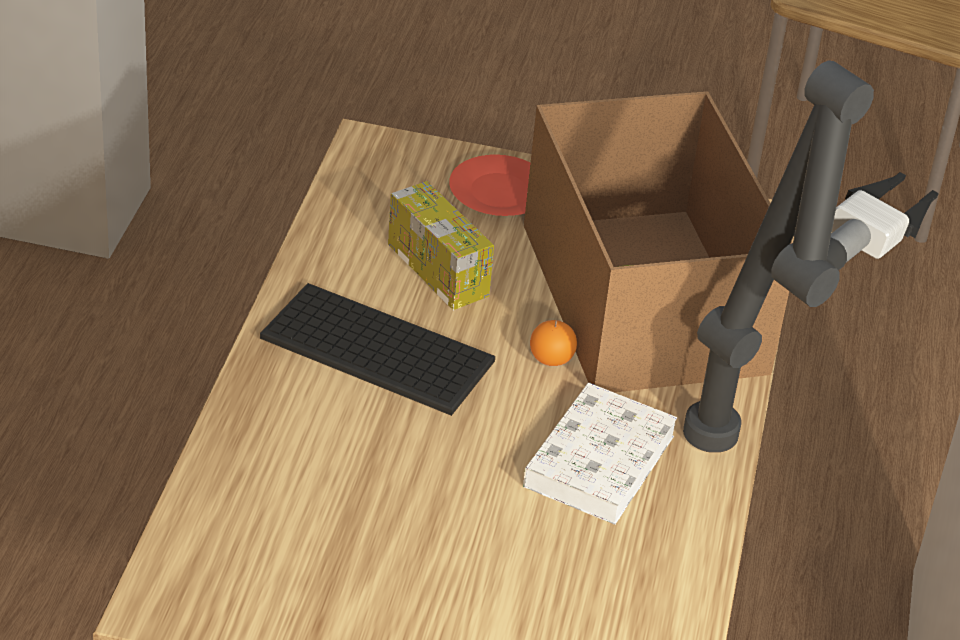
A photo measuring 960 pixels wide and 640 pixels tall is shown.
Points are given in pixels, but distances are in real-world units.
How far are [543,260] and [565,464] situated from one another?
1.447 feet

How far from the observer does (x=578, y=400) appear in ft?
9.403

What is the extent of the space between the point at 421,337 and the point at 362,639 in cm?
54.7

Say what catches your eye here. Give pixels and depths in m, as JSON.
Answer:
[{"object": "plate", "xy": [492, 184], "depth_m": 3.275}, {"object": "keyboard", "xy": [378, 348], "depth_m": 2.945}]

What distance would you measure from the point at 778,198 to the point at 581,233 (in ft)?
1.104

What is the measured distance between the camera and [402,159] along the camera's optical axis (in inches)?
130.52

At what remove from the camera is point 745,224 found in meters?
3.014

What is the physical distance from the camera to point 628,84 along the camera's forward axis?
4845mm

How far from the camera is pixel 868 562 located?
147.54 inches

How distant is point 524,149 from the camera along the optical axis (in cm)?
462.2

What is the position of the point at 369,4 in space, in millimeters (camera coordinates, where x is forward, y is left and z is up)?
(5024, 260, 741)

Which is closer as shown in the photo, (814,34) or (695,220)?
(695,220)

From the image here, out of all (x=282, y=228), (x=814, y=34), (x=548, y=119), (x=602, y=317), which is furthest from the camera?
(x=814, y=34)

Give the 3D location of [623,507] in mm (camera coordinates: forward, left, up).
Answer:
(2758, -185, -242)

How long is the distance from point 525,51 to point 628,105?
184.7cm

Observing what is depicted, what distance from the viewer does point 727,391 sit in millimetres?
2805

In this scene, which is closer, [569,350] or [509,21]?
[569,350]

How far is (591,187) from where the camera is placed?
10.444 feet
